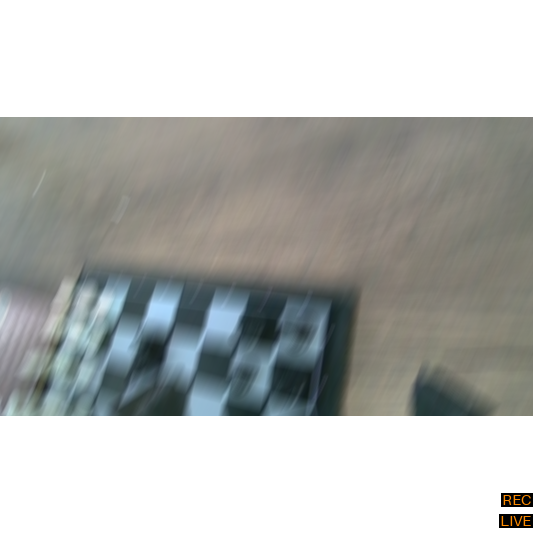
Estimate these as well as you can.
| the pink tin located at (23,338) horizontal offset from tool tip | Left by 268 millimetres. |
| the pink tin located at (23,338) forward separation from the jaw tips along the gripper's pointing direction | 211 millimetres. |
